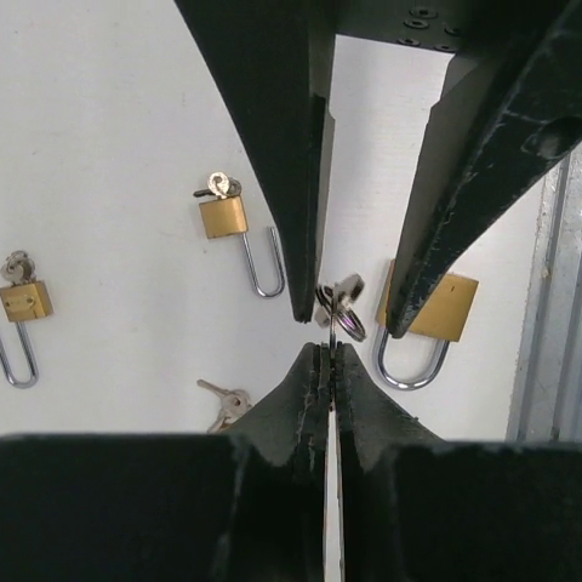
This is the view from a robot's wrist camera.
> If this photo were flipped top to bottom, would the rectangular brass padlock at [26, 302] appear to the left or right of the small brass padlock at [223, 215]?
left
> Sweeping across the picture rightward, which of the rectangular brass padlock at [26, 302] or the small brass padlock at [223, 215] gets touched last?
the small brass padlock
